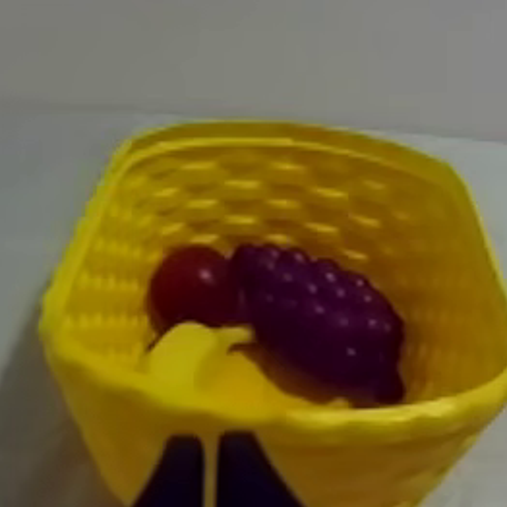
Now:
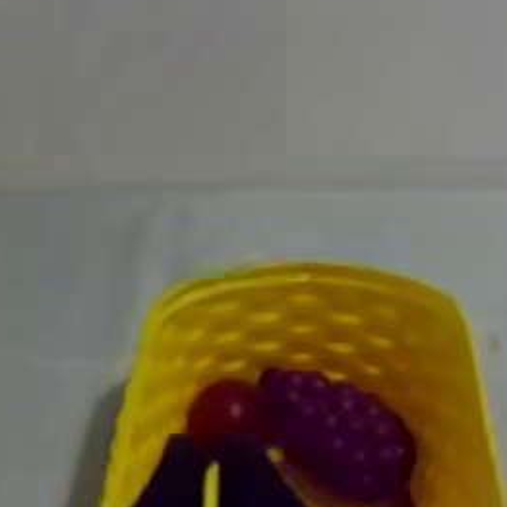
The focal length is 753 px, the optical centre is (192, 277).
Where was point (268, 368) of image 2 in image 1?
[242, 244]
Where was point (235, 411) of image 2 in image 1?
[204, 275]
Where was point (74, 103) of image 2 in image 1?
[61, 12]
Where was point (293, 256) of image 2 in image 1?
hidden
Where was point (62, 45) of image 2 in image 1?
out of view
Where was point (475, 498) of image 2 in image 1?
[479, 354]
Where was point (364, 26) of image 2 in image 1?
out of view
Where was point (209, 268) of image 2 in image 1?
hidden
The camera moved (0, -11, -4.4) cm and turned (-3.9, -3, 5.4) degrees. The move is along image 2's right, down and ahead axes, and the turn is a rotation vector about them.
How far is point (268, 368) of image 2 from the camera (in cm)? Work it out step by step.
Same point in image 1: (242, 244)
Lens distortion: small
Without the rotation = (242, 244) rotated by (3.9, 3, -5.4) degrees = (276, 186)
Disparity in y = 186 − 368 = -182 px
Pixels from centre = 186 − 277 = -91 px
Depth = (focal length × move down − pixels from centre × move ahead) / disparity = (753 × (-11) − (-91) × (-4.4)) / (-182) = (-8283 − 400.4) / (-182) = -8683.4 / (-182) = 47.7 cm
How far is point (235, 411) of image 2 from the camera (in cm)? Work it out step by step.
Same point in image 1: (204, 275)
Lens distortion: small
Without the rotation = (204, 275) rotated by (3.9, 3, -5.4) degrees = (241, 221)
Disparity in y = 221 − 411 = -190 px
Pixels from centre = 221 − 277 = -56 px
Depth = (focal length × move down − pixels from centre × move ahead) / disparity = (753 × (-11) − (-56) × (-4.4)) / (-190) = (-8283 − 246.4) / (-190) = -8529.4 / (-190) = 44.9 cm
